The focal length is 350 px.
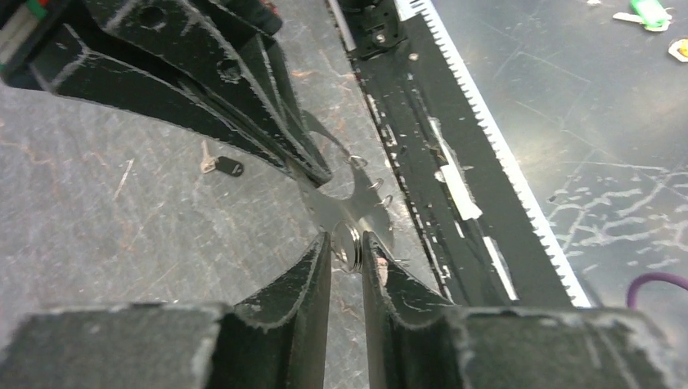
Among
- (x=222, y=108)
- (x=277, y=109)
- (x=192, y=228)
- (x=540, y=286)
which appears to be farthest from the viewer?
(x=192, y=228)

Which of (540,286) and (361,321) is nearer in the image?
(540,286)

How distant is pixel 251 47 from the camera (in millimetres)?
165

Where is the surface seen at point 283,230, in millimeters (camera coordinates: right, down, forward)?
(-78, 46, 456)

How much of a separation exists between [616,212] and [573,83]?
0.15m

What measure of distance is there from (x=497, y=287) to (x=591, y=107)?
230 mm

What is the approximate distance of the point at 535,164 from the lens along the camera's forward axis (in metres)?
0.39

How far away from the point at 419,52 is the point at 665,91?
276mm

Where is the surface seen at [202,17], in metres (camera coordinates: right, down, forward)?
(-0.045, -0.056, 0.112)

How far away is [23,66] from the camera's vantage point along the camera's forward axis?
106 millimetres

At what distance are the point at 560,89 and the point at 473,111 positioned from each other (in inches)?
3.96

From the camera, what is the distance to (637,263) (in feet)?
1.12

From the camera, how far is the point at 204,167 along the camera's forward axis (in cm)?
51.2

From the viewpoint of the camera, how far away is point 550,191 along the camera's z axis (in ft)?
1.25

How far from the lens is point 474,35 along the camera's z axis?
1.486 ft

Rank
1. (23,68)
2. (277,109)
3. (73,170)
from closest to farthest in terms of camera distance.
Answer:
(23,68) < (277,109) < (73,170)

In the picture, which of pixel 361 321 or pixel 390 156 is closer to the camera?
pixel 361 321

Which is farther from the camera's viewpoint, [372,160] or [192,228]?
[192,228]

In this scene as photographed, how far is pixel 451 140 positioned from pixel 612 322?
41.4cm

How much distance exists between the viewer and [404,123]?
1.470 feet

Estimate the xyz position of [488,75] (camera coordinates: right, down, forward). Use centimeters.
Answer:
(17.9, -14.8, 43.4)

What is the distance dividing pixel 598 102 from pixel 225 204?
475 mm

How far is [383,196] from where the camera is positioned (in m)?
0.43
